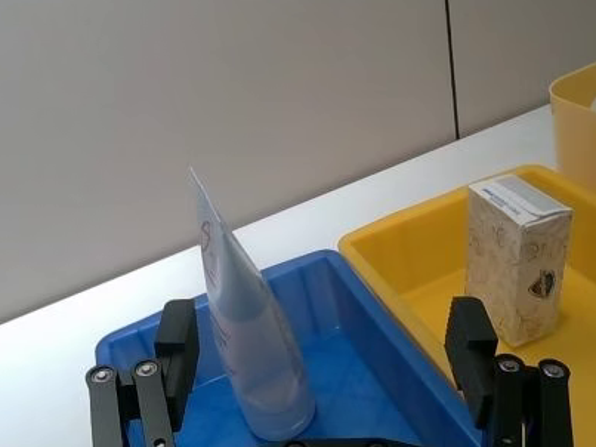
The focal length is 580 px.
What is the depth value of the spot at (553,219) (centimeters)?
Roughly 34.2cm.

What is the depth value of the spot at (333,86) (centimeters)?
Roughly 59.9cm.

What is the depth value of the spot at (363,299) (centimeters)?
Roughly 36.3cm.

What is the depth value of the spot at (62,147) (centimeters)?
Roughly 49.1cm.

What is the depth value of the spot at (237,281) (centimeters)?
Roughly 26.6cm.

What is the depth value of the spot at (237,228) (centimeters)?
Roughly 61.2cm.

